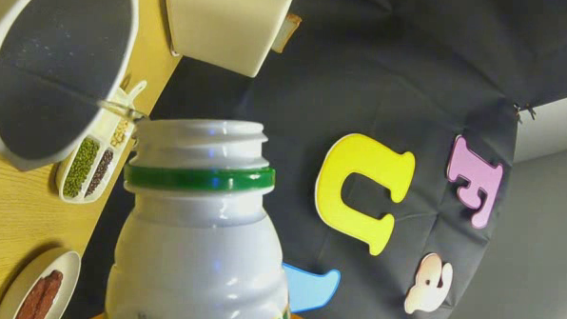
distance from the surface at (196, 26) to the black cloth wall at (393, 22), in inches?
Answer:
33
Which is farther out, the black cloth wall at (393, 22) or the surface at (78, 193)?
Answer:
black cloth wall at (393, 22)
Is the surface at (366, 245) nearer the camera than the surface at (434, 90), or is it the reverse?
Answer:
surface at (366, 245)
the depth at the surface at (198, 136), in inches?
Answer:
3
